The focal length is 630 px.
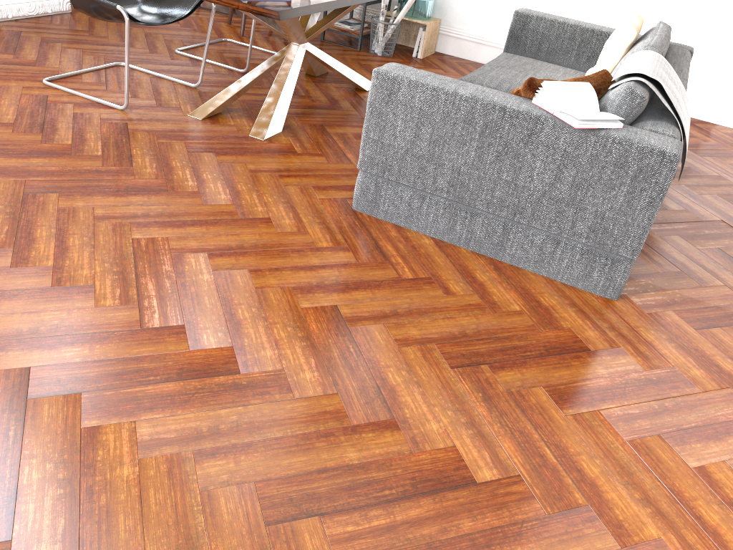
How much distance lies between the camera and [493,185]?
2610 mm

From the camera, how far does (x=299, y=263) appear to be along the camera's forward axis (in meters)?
2.49

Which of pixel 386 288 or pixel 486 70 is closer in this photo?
pixel 386 288

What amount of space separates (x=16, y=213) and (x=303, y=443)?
5.24 ft

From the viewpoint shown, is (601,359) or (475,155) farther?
(475,155)

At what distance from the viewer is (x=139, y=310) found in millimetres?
2102

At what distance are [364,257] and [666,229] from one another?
1716 millimetres

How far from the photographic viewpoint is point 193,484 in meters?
1.56

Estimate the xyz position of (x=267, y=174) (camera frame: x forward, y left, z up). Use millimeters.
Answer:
(3137, 490, 566)

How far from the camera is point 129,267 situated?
2298 millimetres

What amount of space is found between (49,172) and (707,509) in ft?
9.20

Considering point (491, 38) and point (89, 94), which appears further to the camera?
point (491, 38)

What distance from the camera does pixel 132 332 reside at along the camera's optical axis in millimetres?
2003

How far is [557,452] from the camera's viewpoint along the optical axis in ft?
6.03

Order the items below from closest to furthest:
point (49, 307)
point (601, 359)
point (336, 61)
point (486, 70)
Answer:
point (49, 307), point (601, 359), point (486, 70), point (336, 61)

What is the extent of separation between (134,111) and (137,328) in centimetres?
200

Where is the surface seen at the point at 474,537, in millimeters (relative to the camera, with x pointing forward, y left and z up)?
(1556, -264, -609)

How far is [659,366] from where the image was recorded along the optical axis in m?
2.27

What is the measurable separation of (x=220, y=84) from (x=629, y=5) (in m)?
3.38

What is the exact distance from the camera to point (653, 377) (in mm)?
2207

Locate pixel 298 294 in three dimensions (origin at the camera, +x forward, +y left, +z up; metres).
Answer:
(2.31, 0.25, -0.02)

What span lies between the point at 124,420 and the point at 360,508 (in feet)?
2.21

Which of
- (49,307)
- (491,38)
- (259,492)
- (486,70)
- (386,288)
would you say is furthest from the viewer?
(491,38)
